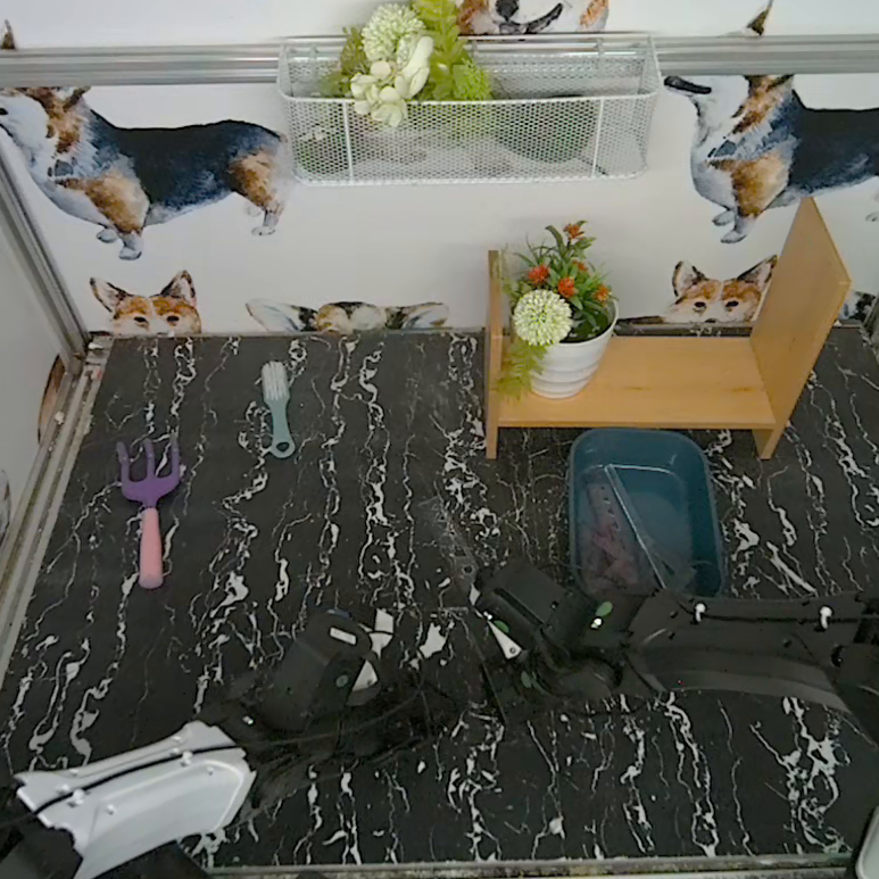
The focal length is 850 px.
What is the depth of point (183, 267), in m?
1.195
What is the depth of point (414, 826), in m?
0.821
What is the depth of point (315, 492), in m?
1.066
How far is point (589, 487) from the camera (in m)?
1.062
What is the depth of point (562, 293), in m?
0.957
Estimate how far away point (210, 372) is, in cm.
119.9
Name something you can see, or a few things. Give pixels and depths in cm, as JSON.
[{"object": "teal plastic storage box", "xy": [645, 504], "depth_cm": 105.6}, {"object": "pink straight stencil ruler", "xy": [615, 557], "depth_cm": 99.8}, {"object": "smoky large triangle ruler", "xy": [624, 554], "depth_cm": 99.8}, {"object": "wooden desk shelf", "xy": [761, 379], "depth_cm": 109.1}, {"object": "teal cleaning brush", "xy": [274, 371], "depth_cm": 118.1}, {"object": "purple pink garden rake", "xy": [151, 555], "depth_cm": 99.6}]
